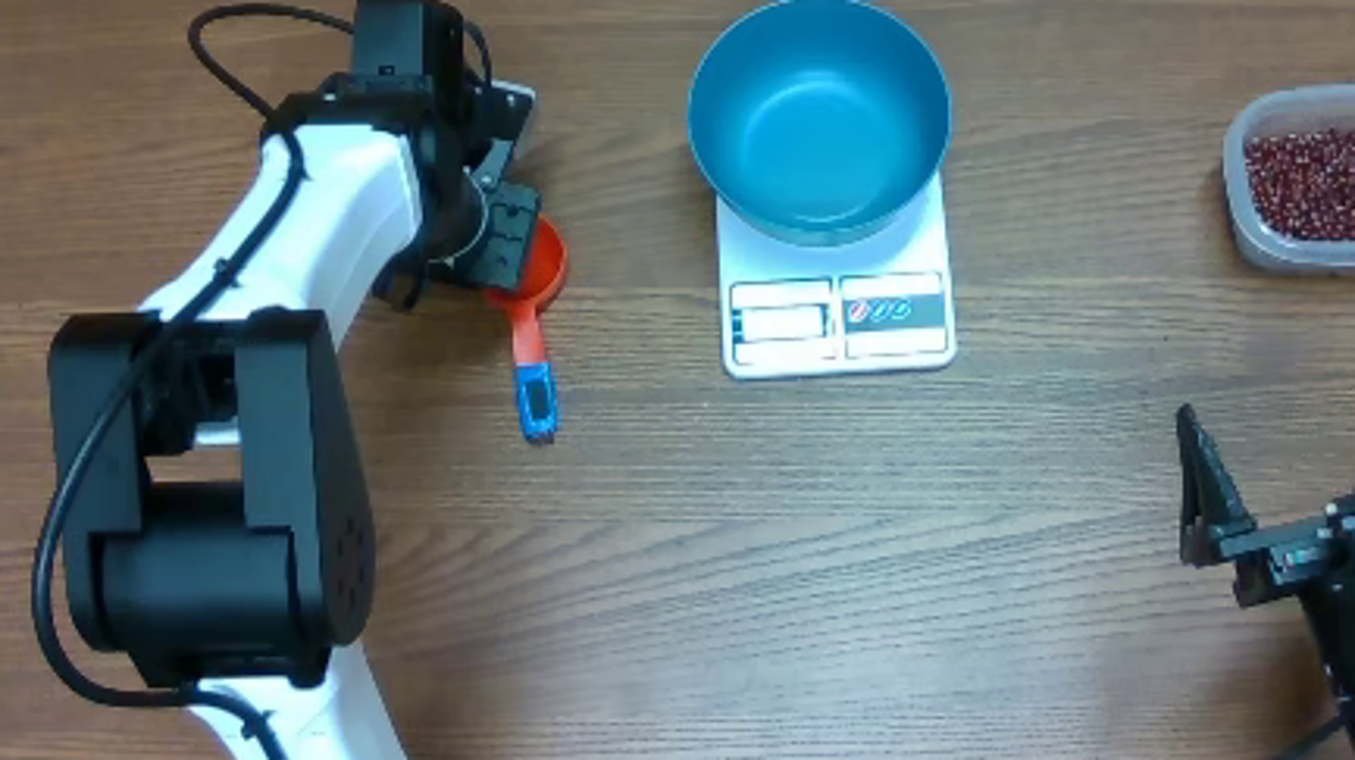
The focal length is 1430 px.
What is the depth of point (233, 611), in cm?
49.8
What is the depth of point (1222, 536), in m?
0.69
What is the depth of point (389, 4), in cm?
75.3
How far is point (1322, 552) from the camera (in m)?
0.68
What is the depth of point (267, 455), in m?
0.49
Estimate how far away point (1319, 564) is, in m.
0.68
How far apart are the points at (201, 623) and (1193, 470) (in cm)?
48.1
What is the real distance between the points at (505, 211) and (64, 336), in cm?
38.3
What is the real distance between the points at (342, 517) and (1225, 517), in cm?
41.1
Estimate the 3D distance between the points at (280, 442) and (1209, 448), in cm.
44.9
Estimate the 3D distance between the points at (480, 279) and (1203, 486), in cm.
43.1
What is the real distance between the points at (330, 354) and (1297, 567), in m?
0.45
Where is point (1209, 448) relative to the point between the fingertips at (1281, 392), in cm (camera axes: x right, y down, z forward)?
-4.5, 2.7, -2.5
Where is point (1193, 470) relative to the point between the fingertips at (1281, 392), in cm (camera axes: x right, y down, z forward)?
-4.7, 4.0, -0.4
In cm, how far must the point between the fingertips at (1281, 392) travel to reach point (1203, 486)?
7.9
